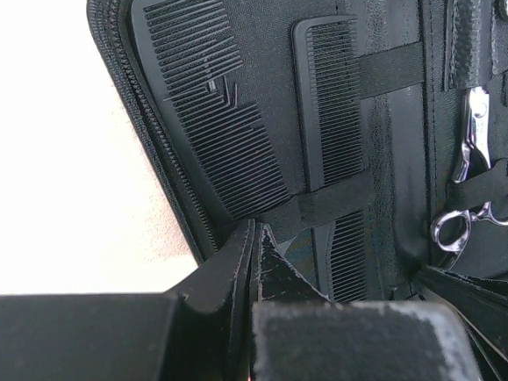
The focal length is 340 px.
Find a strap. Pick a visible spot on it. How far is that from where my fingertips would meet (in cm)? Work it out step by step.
Where the fingertips would meet: pixel (255, 230), depth: about 14.8 cm
Strap: pixel (389, 70), depth: about 14.9 cm
Forward = object depth - fingertip depth = 14.9 - 14.8 = 0.1 cm
Right of the fingertips: about 5.9 cm
Down from the fingertips: about -7.0 cm
Straight-line distance = sqrt(forward^2 + right^2 + down^2) = sqrt(0.1^2 + 5.9^2 + (-7.0)^2) = 9.2 cm
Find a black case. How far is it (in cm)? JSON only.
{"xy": [405, 2], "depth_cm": 14.1}
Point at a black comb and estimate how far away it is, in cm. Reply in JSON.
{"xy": [183, 37], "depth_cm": 11.7}
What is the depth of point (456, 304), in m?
0.16
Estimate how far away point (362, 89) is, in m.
0.15
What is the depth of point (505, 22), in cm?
15.1
